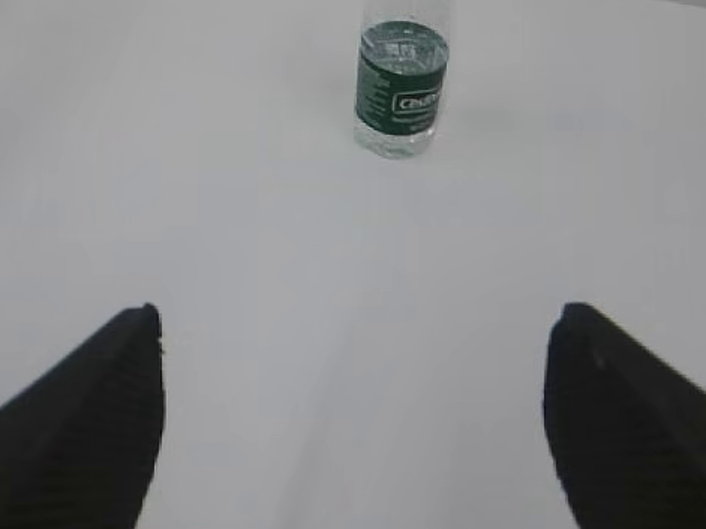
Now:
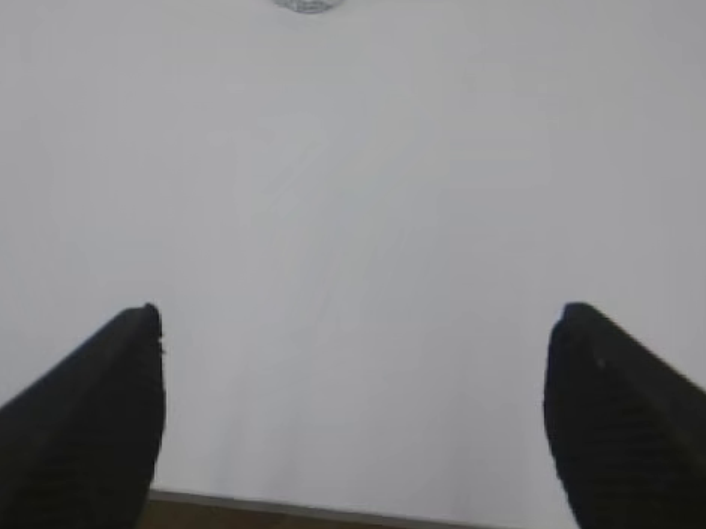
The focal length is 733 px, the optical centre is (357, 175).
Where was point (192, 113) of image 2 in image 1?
[265, 251]
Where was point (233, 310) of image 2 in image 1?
[279, 477]
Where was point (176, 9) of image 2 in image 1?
[264, 141]
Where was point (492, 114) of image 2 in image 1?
[564, 294]
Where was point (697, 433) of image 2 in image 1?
on the gripper
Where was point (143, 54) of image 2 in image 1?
[226, 184]
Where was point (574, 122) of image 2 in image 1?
[650, 315]
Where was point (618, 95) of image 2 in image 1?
[697, 291]
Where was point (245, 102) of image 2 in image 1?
[317, 247]
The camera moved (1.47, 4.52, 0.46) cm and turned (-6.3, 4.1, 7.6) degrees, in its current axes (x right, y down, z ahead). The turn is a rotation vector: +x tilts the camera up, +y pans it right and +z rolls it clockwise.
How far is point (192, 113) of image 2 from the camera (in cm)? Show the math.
Match in image 1: (265, 251)
Lens distortion: small
With the camera's turn undone = (265, 251) rotated by (6.3, -4.1, -7.6) degrees = (218, 186)
Shift in y = 186 − 113 = 73 px
Pixels from centre = 186 − 175 = 11 px
Depth = (focal length × move down − pixels from centre × move ahead) ÷ shift = (733 × 4.52 − 11 × 0.46) ÷ 73 = (3313.16 − 5.06) ÷ 73 = 3308.1 ÷ 73 = 45.3 cm
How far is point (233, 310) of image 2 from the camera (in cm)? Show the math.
Match in image 1: (279, 477)
Lens distortion: small
With the camera's turn undone = (279, 477) rotated by (6.3, -4.1, -7.6) degrees = (264, 399)
Shift in y = 399 − 310 = 89 px
Pixels from centre = 399 − 175 = 224 px
Depth = (focal length × move down − pixels from centre × move ahead) ÷ shift = (733 × 4.52 − 224 × 0.46) ÷ 89 = (3313.16 − 103.04) ÷ 89 = 3210.12 ÷ 89 = 36.1 cm
